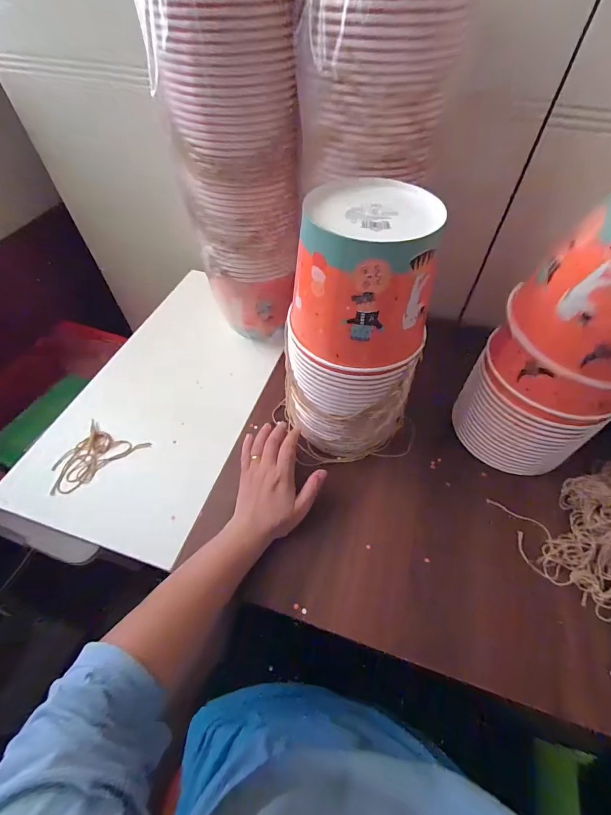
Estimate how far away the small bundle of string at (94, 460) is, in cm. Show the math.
Endpoints: (53, 495), (142, 442)
Actual size ≈ 14.9 cm
Size in pixels = √((142 - 53)² + (495 - 442)²) = 104 px
Focal length ≈ 350 px
Distance from the camera = focal length · actual size / size in pixels = 350 · 14.9 / 104 = 50.1 cm
